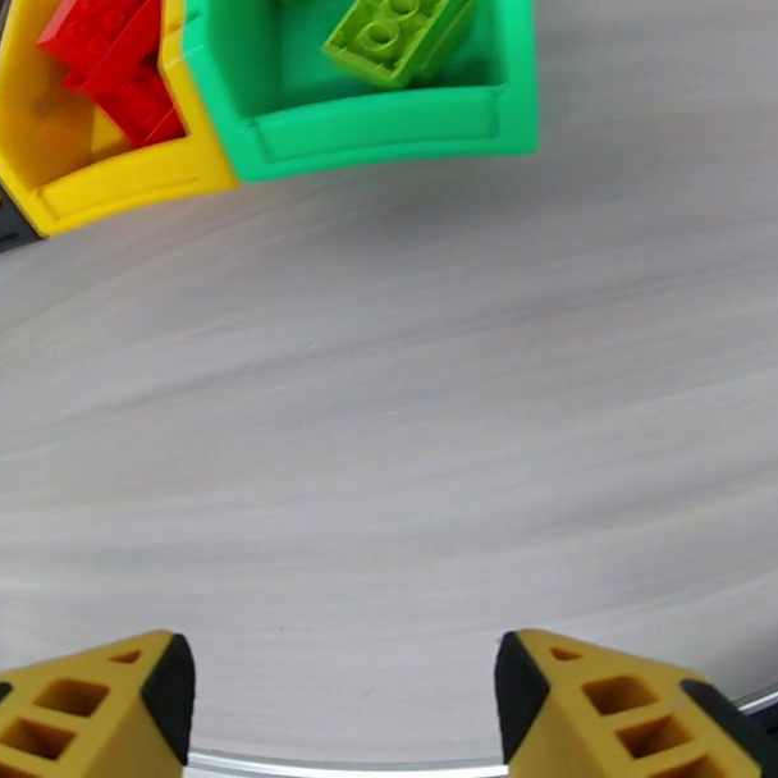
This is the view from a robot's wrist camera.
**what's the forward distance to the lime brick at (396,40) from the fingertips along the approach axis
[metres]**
0.15 metres

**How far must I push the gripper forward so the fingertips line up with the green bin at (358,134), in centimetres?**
15 centimetres

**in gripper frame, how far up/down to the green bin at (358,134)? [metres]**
0.09 metres up

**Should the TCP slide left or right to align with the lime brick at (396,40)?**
Right

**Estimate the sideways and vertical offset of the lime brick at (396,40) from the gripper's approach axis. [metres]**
0.01 metres to the right; 0.12 metres up

